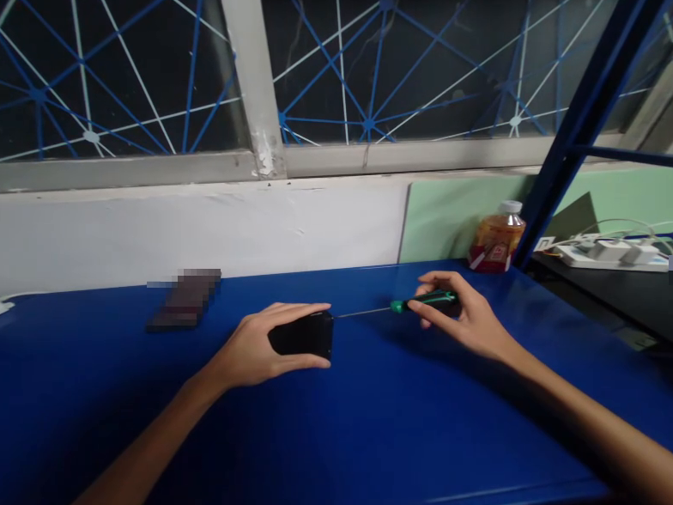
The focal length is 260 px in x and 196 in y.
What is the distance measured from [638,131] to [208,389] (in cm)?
94.6

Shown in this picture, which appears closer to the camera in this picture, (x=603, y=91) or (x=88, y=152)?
(x=603, y=91)

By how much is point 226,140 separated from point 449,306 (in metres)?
0.481

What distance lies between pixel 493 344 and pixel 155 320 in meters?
0.457

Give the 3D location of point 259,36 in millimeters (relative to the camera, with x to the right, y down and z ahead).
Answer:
(-106, -387, 306)

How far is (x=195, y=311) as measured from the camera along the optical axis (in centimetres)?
44.1

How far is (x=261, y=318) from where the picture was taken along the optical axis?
0.294m

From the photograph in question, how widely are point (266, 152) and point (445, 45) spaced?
38.1 centimetres

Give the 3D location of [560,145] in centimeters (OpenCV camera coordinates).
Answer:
(35.1, -22.2, 40.4)

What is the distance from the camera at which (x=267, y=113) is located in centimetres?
38.6

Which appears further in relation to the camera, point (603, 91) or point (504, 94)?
point (504, 94)

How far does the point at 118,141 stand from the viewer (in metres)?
0.401

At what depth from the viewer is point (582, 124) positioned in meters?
0.377

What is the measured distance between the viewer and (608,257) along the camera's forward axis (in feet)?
1.740

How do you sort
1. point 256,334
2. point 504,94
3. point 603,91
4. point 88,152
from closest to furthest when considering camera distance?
1. point 256,334
2. point 603,91
3. point 88,152
4. point 504,94

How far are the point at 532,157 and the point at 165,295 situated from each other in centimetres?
79.6

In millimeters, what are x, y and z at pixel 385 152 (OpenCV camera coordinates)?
(98, -267, 507)

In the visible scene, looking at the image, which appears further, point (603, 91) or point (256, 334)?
point (603, 91)

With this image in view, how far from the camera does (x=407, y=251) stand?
0.569 meters

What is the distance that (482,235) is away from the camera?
492mm

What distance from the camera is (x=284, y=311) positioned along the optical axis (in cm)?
30.8

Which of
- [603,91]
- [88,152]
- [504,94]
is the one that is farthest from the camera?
[504,94]

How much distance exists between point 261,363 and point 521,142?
692 millimetres
